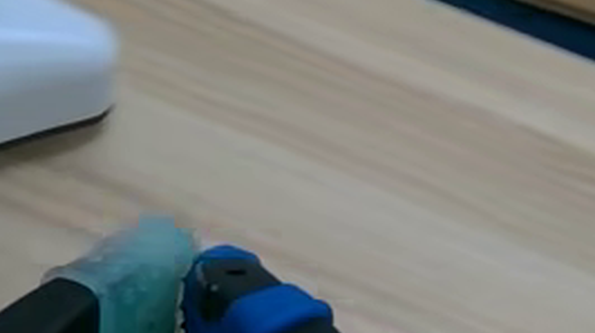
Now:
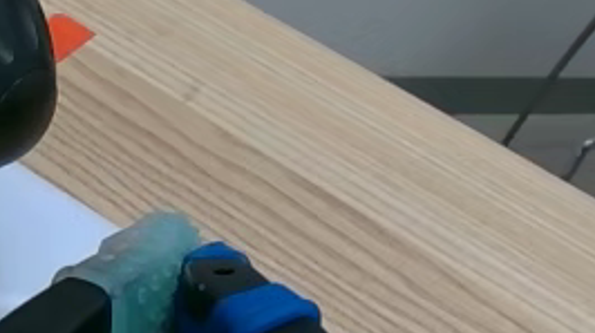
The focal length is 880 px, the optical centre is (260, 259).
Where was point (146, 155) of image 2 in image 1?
out of view
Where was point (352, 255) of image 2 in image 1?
[205, 28]
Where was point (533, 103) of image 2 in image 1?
hidden
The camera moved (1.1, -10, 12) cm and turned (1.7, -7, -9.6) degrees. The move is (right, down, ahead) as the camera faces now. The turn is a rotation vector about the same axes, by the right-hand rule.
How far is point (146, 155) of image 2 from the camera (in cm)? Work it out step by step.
In image 1: out of view, so can't triangulate
Estimated depth ≈ 33.1 cm
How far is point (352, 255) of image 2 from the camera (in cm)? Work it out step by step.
In image 1: (205, 28)
Lens distortion: small
Corrected for the turn = (205, 28) rotated by (-1.7, 7, 9.6) degrees = (349, 58)
Disparity in y = 58 − 255 = -197 px
Pixels from centre = 58 − 259 = -201 px
Depth = (focal length × move down − pixels from centre × move ahead) ÷ disparity = (880 × (-10) − (-201) × 12) ÷ (-197) = (-8800 − (-2412)) ÷ (-197) = -6388 ÷ (-197) = 32.4 cm
